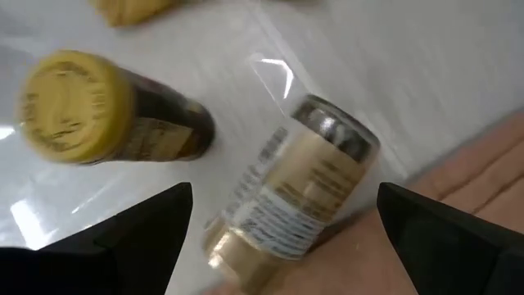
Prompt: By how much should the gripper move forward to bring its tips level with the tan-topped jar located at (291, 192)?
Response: 0.021 meters

